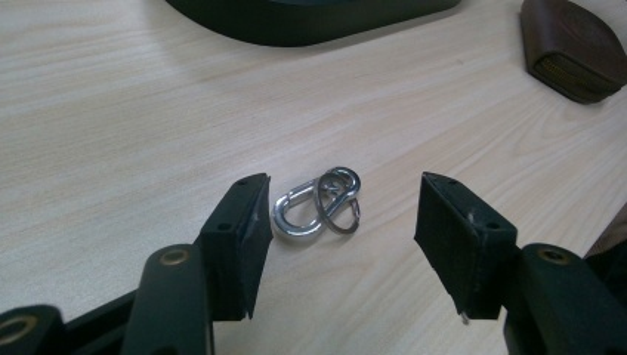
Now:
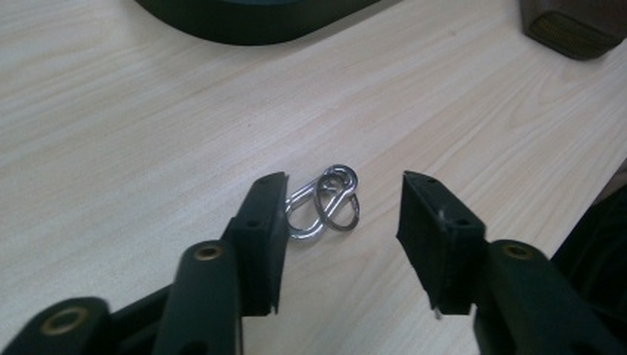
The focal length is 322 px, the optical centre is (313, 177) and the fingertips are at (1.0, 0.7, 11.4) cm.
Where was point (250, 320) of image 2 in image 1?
[223, 325]
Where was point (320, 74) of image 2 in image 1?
[329, 80]
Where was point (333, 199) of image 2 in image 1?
[333, 200]
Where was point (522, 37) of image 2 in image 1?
[526, 75]
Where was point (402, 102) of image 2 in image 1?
[409, 118]
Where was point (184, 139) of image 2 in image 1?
[183, 122]
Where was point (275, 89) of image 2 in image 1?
[284, 88]
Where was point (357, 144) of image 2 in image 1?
[361, 151]
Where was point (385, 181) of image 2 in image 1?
[388, 190]
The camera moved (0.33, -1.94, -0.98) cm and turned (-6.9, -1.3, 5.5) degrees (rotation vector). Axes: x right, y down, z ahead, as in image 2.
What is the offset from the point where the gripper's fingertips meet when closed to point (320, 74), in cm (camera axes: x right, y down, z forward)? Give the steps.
Same point in image 1: (329, 80)
Lens distortion: small
Without the rotation = (329, 80) rotated by (6.9, 1.3, -5.5) degrees = (325, 34)
Shift in y = 34 - 74 = -40 px
Pixels from centre = 34 - 177 = -143 px
Depth = (focal length * move down - pixels from centre * move ahead) / shift = (322 * (-1.94) - (-143) * (-0.98)) / (-40) = (-624.68 - 140.14) / (-40) = -764.82 / (-40) = 19.1 cm
Right of the camera = (x - centre x) * depth / focal length = (320 - 313) * 19.1 / 322 = 0.4 cm
Down from the camera = (y - centre y) * depth / focal length = (74 - 177) * 19.1 / 322 = -6.1 cm
Offset = (right, down, depth) - fingertips = (0.4, -6.1, 19.1) - (1.0, 0.7, 11.4) = (-0.6, -6.8, 7.7) cm
Between the fingers? no
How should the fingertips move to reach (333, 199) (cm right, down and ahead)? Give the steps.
Same point in image 1: (333, 200)
Lens distortion: small
Without the rotation = (333, 200) rotated by (6.9, 1.3, -5.5) degrees = (341, 159)
Shift in y = 159 - 199 = -40 px
Pixels from centre = 159 - 177 = -18 px
Depth = (focal length * move down - pixels from centre * move ahead) / shift = (322 * (-1.94) - (-18) * (-0.98)) / (-40) = (-624.68 - 17.64) / (-40) = -642.32 / (-40) = 16.1 cm
Right of the camera = (x - centre x) * depth / focal length = (333 - 313) * 16.1 / 322 = 1.0 cm
Down from the camera = (y - centre y) * depth / focal length = (199 - 177) * 16.1 / 322 = 1.1 cm
Offset = (right, down, depth) - fingertips = (1.0, 1.1, 16.1) - (1.0, 0.7, 11.4) = (0.0, 0.4, 4.7) cm
Between the fingers? no
